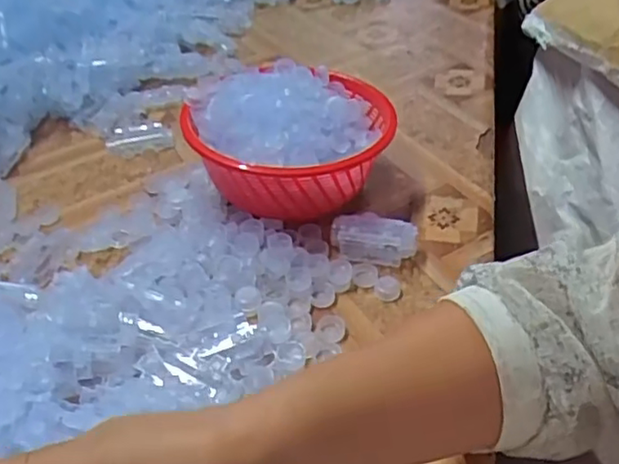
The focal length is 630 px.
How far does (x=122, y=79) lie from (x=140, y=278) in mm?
351

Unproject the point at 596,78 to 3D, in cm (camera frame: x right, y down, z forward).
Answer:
(30.7, -16.5, 67.8)

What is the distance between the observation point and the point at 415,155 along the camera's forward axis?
63.8 centimetres

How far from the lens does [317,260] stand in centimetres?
50.8

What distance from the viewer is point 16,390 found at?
0.38 m

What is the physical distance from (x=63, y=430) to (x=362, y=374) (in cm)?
18.7

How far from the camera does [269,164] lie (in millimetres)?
497

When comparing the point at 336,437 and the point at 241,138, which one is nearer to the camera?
the point at 336,437

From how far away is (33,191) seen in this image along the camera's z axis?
2.037 ft

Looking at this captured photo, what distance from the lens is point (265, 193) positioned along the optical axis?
0.52 m

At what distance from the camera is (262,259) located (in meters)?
0.50

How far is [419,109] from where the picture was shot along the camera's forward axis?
702 millimetres

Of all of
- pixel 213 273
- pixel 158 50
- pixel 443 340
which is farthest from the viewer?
pixel 158 50

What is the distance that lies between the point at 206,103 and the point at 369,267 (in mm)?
198

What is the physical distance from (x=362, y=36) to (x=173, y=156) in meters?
0.34

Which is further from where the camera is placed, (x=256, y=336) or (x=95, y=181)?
(x=95, y=181)

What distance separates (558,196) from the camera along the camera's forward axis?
74.0 cm

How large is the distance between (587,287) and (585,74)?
47.2 cm

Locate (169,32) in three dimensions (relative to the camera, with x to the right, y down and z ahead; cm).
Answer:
(-18.1, -25.9, 82.0)

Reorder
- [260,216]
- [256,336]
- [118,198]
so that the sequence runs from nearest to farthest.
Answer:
[256,336]
[260,216]
[118,198]

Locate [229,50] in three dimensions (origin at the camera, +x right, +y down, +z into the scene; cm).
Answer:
(-10.5, -23.7, 82.7)

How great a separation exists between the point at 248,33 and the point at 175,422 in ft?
2.44

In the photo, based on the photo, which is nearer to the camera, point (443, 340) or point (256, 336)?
point (443, 340)
